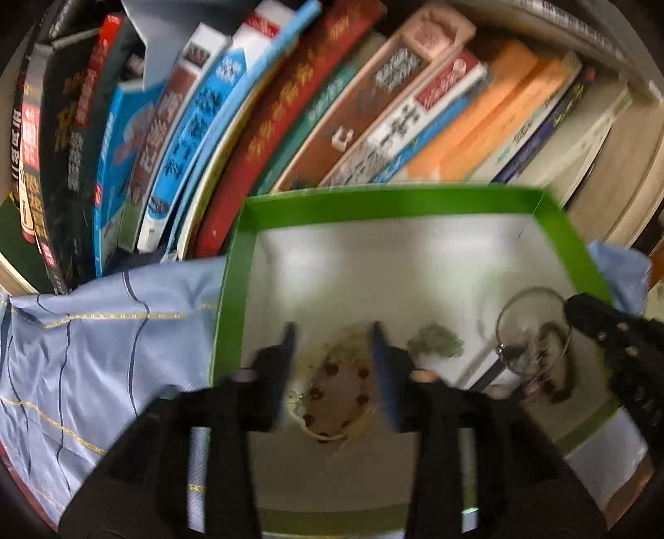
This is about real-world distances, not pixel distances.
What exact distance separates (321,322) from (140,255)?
0.672ft

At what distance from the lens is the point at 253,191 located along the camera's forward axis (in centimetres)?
17.7

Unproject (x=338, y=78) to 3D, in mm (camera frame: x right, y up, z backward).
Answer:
(3, 107, -119)

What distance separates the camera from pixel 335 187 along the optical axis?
7.16 inches

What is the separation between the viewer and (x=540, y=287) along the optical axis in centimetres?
19.4

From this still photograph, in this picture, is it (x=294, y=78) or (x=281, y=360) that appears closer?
(x=281, y=360)

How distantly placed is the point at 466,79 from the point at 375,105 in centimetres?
6.2

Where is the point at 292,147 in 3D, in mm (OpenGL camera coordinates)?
(-26, 76, -154)

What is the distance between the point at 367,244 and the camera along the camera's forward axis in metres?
0.221

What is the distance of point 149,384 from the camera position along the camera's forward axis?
0.158m

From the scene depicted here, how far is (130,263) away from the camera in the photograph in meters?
0.207

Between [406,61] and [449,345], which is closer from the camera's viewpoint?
[406,61]

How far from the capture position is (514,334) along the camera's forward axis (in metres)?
0.172

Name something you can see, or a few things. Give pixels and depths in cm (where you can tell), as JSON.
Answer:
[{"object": "beaded bracelet", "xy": [337, 394]}, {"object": "green box", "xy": [390, 202], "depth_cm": 18.5}]

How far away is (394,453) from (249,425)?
0.121 m

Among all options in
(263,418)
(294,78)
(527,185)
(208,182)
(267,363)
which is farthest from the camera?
(527,185)

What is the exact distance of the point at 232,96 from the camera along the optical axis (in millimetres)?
114

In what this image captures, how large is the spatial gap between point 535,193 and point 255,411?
267mm
